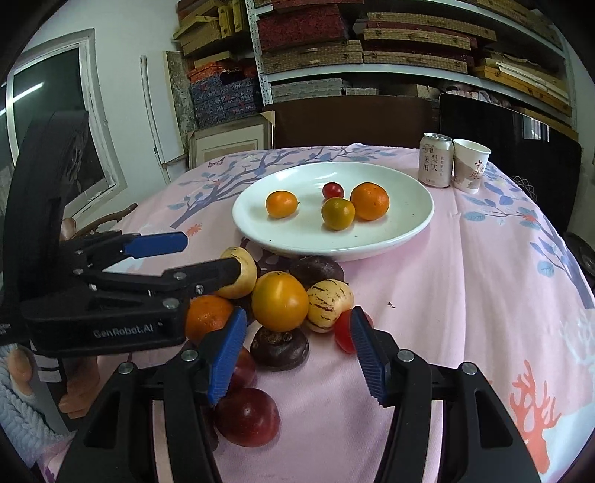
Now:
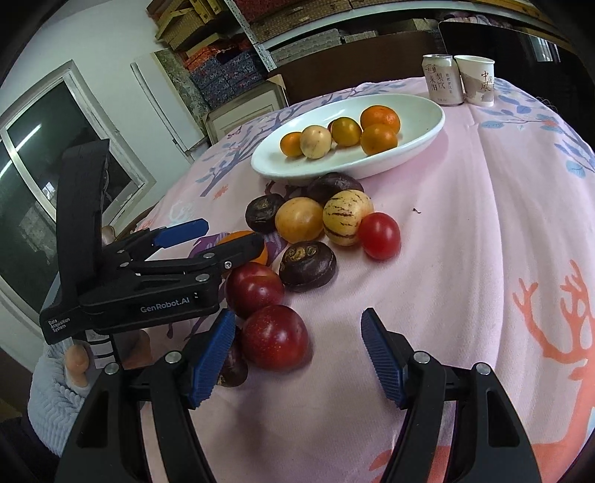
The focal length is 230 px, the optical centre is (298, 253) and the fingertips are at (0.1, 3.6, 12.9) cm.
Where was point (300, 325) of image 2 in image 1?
[273, 409]
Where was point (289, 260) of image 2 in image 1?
[263, 339]
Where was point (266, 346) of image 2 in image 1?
[240, 424]
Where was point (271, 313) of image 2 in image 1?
[247, 395]
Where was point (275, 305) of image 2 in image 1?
[250, 387]
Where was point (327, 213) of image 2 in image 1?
[308, 301]
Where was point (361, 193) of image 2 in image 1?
[344, 286]
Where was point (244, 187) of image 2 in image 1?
[218, 234]
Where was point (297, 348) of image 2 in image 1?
[269, 429]
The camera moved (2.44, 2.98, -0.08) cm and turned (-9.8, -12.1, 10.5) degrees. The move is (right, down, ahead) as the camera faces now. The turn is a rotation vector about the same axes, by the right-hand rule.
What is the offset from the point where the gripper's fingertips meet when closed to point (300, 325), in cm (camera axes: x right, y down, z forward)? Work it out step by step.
In image 1: (273, 409)
Lens distortion: large, but it mostly cancels out here
Corrected for the turn = (273, 409) rotated by (9.8, 12.1, -10.5) degrees = (345, 356)
Parallax in x = 345 - 300 = 45 px
Pixels from centre = 345 - 298 = 47 px
Depth = (focal length * move right - pixels from centre * move ahead) / parallax = (230 * 2.44 - 47 * (-0.08)) / 45 = (561.2 - (-3.76)) / 45 = 564.96 / 45 = 12.6 cm
Right of the camera ~ 0.1 cm
Down from the camera ~ 4.1 cm
Offset = (right, down, depth) - fingertips = (0.1, 4.1, 12.6) - (0.1, 3.6, 12.9) = (0.0, 0.5, -0.3) cm
Would the fingertips close on that exact spot? yes
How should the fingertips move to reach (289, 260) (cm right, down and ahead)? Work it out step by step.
In image 1: (263, 339)
Lens distortion: too large to triangulate
Estimated depth ~ 15.8 cm
Right of the camera = (x - centre x) * depth / focal length = (289 - 298) * 15.8 / 230 = -0.6 cm
Down from the camera = (y - centre y) * depth / focal length = (260 - 253) * 15.8 / 230 = 0.5 cm
Offset = (right, down, depth) - fingertips = (-0.6, 0.5, 15.8) - (0.1, 3.6, 12.9) = (-0.7, -3.1, 2.9) cm
Would the fingertips close on that exact spot? no
